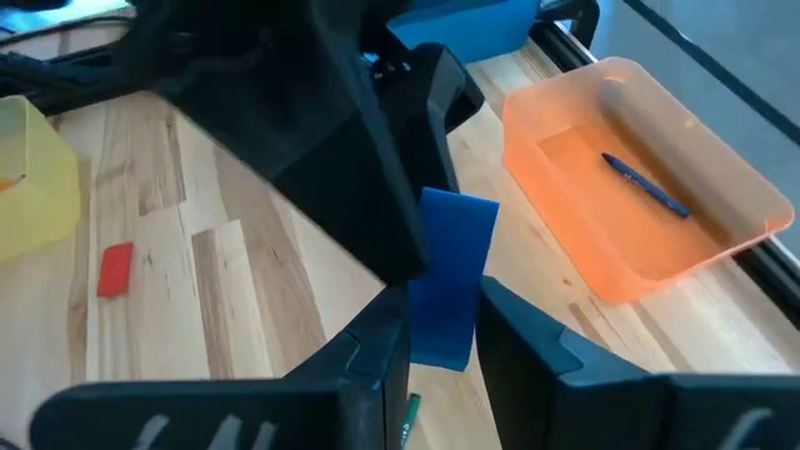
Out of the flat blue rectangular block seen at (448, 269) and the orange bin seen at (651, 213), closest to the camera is the flat blue rectangular block.
